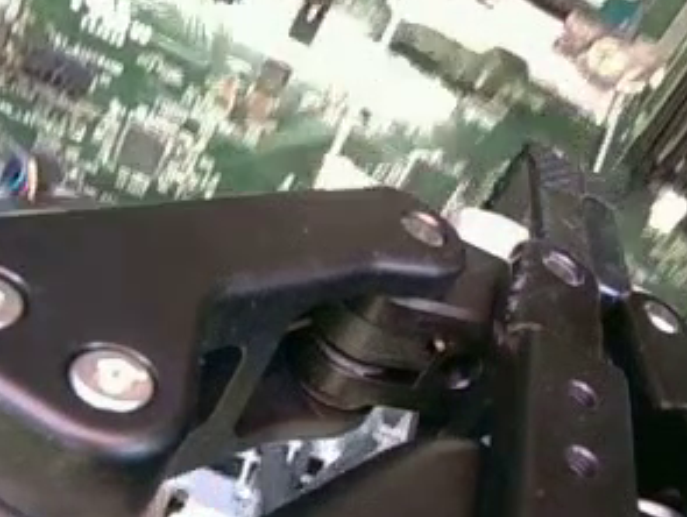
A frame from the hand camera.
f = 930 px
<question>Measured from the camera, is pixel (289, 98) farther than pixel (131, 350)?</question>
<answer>yes</answer>
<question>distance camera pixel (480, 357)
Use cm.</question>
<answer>Looks like 11.4 cm.</answer>
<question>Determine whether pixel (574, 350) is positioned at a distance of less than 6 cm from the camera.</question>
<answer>no</answer>
